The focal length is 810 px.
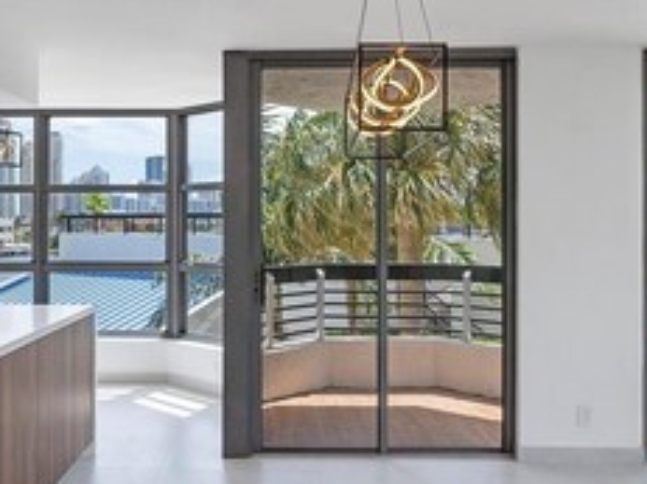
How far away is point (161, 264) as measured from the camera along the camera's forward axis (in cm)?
717

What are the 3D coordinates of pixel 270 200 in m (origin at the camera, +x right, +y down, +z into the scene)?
(-0.36, -0.28, 5.25)

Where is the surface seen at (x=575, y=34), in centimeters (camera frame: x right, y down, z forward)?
(144, -121, 474)

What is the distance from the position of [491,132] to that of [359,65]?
211 centimetres

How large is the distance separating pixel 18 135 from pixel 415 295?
13.0ft

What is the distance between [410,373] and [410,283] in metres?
0.62

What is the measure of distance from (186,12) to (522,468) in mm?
3245

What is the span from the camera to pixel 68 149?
710 centimetres

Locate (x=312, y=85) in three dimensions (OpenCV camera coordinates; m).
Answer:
(-0.08, -1.03, 5.25)

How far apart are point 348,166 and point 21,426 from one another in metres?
2.56

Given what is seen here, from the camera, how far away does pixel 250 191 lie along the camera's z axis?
5.06 m

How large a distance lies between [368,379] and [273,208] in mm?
1261

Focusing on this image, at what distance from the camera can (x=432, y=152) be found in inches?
206

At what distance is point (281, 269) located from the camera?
5332 mm

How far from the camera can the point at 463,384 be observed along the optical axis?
546 cm

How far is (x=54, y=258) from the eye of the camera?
713 centimetres

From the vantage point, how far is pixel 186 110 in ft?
23.5

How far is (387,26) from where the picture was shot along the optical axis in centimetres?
454
